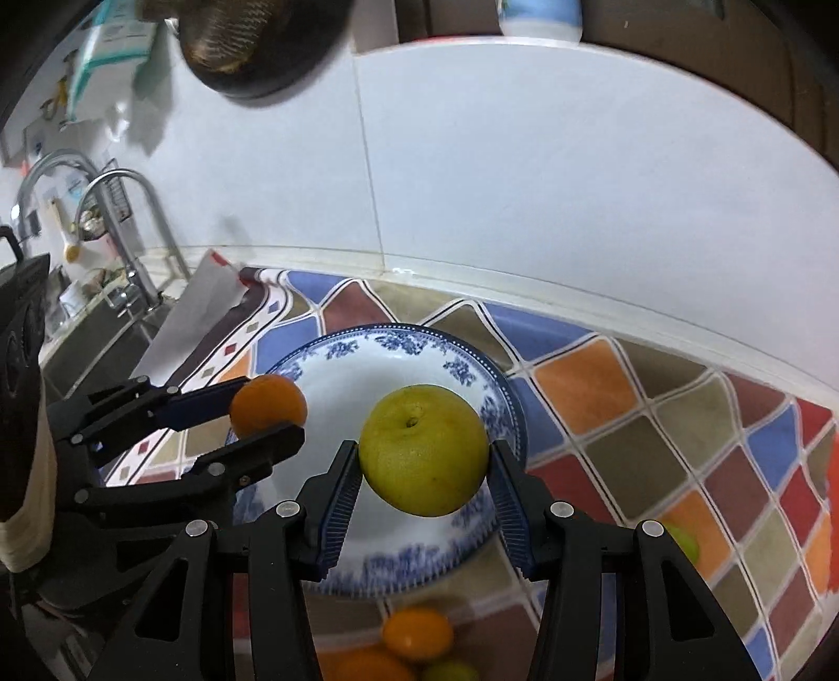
(1) Along the camera's left-right direction, which way would the orange at (269, 405) have to move to get closer to the yellow-green apple: left or right? Return JSON.
Solution: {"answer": "right"}
(2) With x counting up from the image's left edge, would assigning the yellow-green apple's x to the orange at (269, 405) by mistake give an x that is too small or too large? Return JSON.
Solution: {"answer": "too large"}
